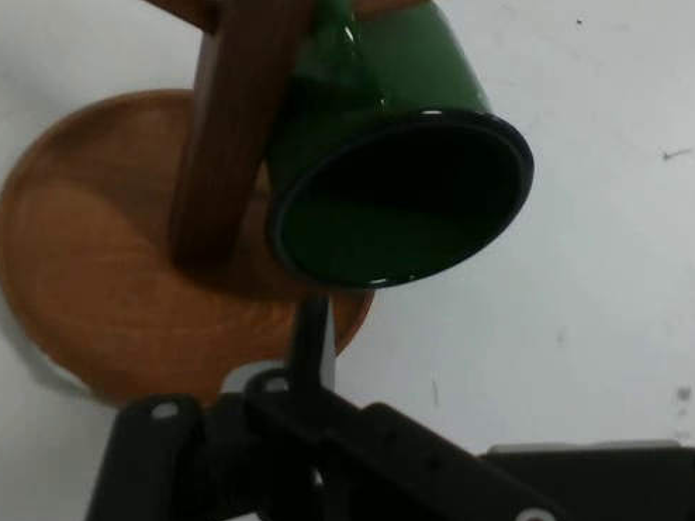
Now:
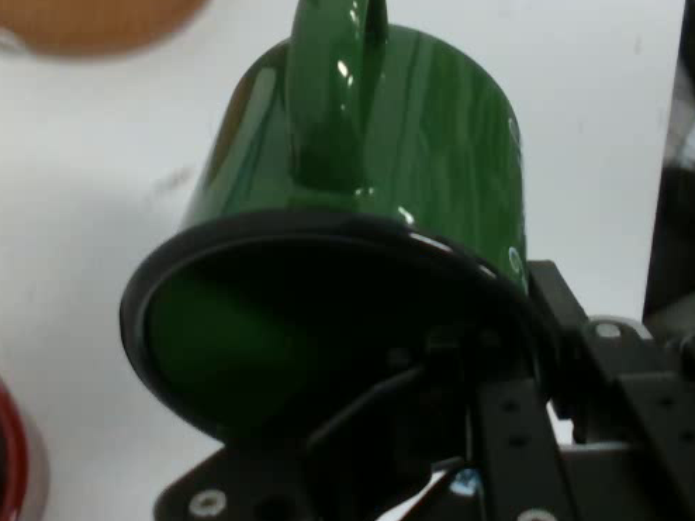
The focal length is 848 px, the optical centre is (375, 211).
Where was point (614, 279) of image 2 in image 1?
out of view
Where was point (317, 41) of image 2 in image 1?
moved
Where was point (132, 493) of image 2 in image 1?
out of view
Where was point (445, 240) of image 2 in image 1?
moved
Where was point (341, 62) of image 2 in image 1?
moved
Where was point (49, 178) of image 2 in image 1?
out of view
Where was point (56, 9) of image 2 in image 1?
[148, 348]
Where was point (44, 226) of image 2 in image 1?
out of view
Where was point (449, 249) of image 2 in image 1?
moved
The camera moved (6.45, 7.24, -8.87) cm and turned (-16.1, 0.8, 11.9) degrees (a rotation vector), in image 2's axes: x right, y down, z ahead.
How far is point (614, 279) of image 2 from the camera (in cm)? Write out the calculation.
Same point in image 1: out of view, so can't triangulate
Depth: about 41.9 cm
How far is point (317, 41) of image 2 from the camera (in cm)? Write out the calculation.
Same point in image 1: it moved, so can't triangulate
Depth: about 14.2 cm
